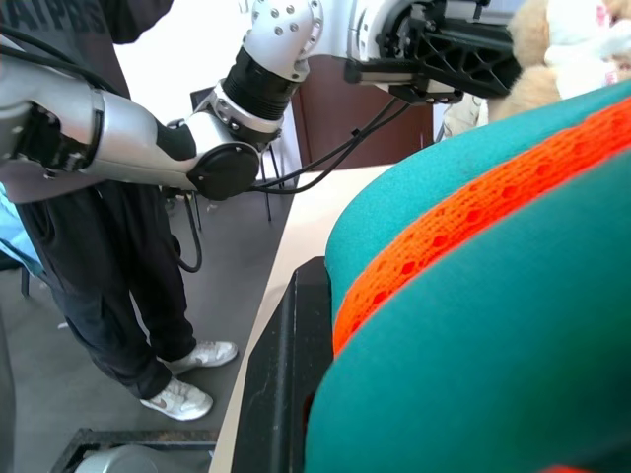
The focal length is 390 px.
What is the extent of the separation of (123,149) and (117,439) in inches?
36.79

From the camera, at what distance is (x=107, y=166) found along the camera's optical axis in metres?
0.29

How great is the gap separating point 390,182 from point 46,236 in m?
0.93

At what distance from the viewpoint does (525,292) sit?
4.9 cm

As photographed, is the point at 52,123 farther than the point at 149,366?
No

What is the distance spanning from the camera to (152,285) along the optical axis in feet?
3.13

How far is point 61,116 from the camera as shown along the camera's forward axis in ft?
0.86

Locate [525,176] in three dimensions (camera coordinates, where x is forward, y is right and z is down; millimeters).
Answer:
(64, 36, -10)

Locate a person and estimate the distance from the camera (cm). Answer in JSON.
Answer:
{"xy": [119, 297], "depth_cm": 89.2}

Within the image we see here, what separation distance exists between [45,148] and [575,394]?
316mm

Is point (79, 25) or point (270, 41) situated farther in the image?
point (79, 25)

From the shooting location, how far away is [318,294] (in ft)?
0.24

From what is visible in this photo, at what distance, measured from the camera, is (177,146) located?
31.7 centimetres

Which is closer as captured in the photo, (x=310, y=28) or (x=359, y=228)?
(x=359, y=228)

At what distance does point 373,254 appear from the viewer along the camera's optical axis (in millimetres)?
69

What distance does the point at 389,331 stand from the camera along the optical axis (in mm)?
55

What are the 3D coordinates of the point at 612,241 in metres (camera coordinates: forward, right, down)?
(0.047, 0.037, 0.001)

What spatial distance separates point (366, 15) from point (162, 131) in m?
0.18
